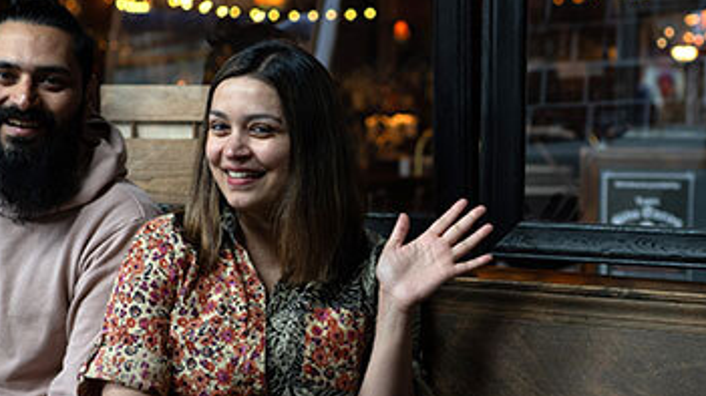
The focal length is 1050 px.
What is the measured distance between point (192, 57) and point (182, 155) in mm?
1018

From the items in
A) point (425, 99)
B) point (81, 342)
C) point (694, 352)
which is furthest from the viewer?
point (425, 99)

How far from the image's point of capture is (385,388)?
164 centimetres

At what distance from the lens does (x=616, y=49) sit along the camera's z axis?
5.65 metres

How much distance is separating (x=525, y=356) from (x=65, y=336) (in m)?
0.90

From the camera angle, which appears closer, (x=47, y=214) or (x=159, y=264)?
(x=159, y=264)

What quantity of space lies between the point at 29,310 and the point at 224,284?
520 mm

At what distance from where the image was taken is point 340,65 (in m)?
6.20

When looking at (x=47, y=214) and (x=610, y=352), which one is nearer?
(x=610, y=352)

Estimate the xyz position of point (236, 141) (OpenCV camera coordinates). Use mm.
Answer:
(-192, -93, 1750)

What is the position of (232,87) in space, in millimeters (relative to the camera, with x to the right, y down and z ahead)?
(-201, -185, 1776)

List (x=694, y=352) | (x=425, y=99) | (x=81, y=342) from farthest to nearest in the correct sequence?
(x=425, y=99), (x=81, y=342), (x=694, y=352)

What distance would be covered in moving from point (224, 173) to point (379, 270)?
316 millimetres

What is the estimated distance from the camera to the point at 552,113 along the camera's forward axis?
4.52 metres

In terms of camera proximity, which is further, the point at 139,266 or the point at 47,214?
the point at 47,214

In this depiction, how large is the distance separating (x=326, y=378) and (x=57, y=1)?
3.85 feet

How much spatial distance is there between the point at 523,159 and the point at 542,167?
27 centimetres

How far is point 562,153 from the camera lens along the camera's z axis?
147 inches

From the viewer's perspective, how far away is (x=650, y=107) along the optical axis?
18.3ft

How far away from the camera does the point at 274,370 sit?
5.62 feet

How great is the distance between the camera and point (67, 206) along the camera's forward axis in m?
2.09

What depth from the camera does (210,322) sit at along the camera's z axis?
171cm

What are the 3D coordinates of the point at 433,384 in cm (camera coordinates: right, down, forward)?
(14, 32, 180)
